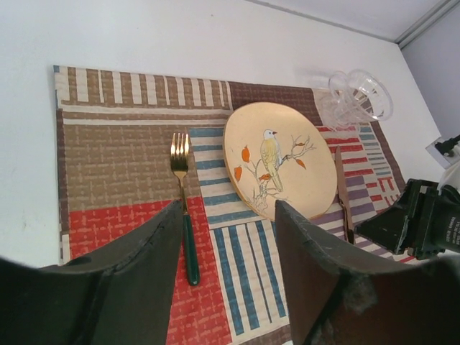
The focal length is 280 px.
> Would tapping the placemat seen at column 118, row 118 from the left move it closer to the middle of the image?
Yes
> If a marble started at the placemat seen at column 118, row 118 and rolled straight toward the left edge of the photo, would it cross the photo's centre line?
No
